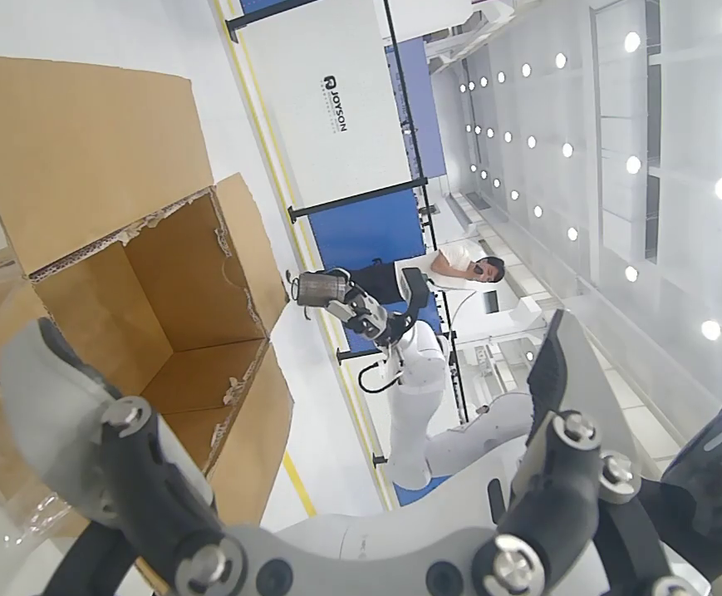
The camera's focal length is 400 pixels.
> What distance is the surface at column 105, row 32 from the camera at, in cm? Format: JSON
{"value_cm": 146}
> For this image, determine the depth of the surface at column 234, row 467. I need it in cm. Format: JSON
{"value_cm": 41}
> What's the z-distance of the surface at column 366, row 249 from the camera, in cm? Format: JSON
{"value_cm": 335}
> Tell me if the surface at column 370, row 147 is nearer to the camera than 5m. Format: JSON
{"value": true}
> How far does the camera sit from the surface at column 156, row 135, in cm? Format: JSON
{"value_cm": 36}
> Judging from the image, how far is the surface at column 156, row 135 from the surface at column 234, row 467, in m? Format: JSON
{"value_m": 0.34}
